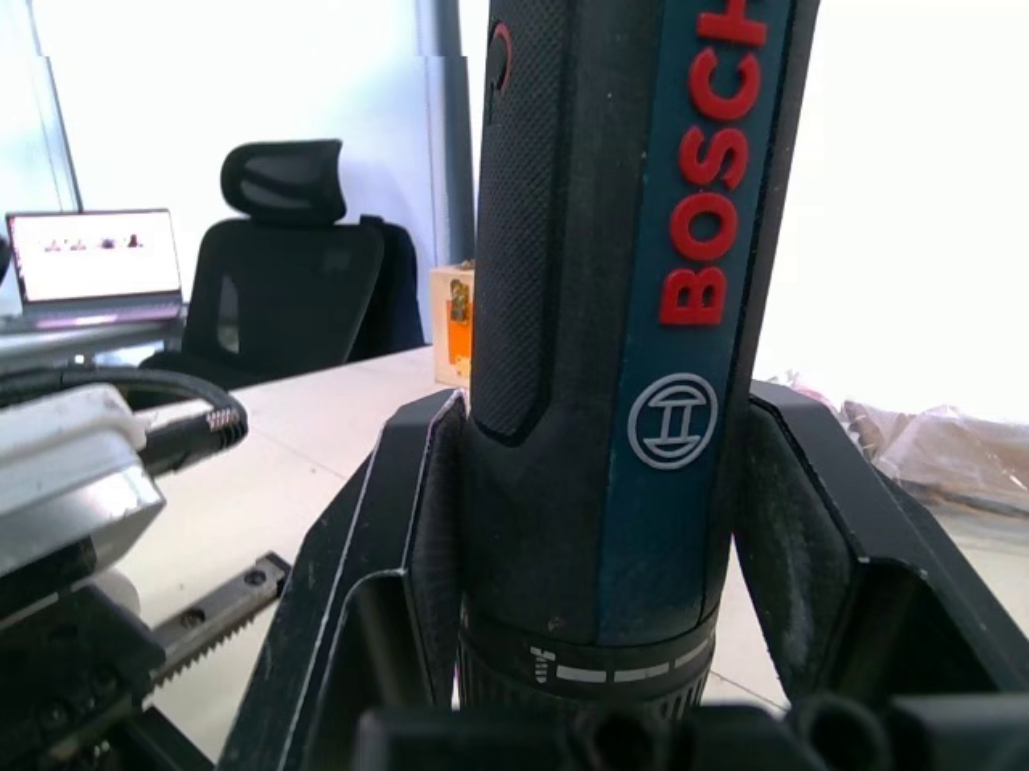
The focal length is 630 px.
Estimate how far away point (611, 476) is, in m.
0.069
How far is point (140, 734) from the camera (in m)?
0.147
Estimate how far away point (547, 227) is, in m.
0.064
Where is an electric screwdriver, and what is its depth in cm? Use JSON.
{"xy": [640, 116], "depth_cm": 5.9}
